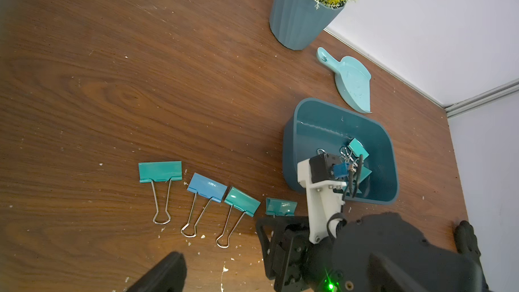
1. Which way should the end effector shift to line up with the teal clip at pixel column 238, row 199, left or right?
Left!
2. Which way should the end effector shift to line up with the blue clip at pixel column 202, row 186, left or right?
Left!
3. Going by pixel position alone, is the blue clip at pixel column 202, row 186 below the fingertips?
No.
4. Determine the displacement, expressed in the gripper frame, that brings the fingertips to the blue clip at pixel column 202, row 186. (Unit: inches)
4.1 in left, then 3.6 in down, then 6.3 in forward.
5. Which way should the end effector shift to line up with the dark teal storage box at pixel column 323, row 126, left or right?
Right!
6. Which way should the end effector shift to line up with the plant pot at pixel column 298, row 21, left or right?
Right!
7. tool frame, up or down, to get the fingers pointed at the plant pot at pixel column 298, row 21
Up.
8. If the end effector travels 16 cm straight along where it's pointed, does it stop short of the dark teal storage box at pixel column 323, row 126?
yes
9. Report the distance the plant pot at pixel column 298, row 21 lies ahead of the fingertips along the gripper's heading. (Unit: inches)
Approx. 15.1 in.
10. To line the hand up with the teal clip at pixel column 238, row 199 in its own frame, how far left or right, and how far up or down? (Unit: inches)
2.1 in left, then 4.7 in down.
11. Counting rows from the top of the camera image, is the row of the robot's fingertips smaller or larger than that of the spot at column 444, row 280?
Smaller.
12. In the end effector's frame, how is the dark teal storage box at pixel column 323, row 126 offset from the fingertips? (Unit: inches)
4.4 in right, then 2.9 in down, then 13.2 in forward.
